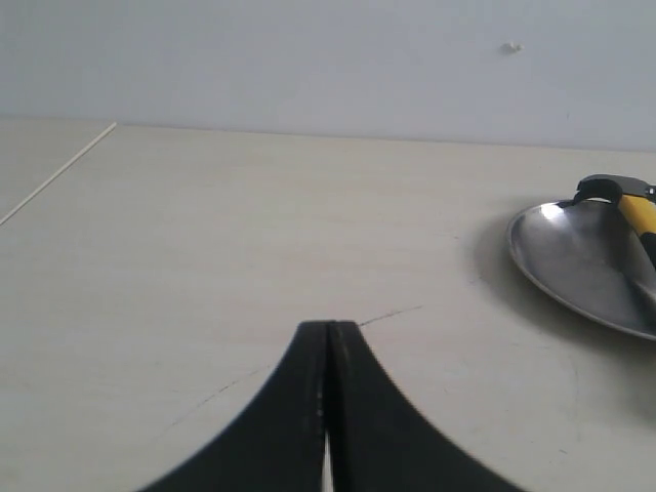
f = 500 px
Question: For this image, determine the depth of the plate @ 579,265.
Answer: about 45.0 centimeters

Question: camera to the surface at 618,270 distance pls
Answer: about 45.0 centimeters

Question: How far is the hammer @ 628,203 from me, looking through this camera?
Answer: about 46.6 centimeters

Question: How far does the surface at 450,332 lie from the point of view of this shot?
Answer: about 38.3 centimeters

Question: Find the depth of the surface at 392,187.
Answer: about 57.9 centimeters

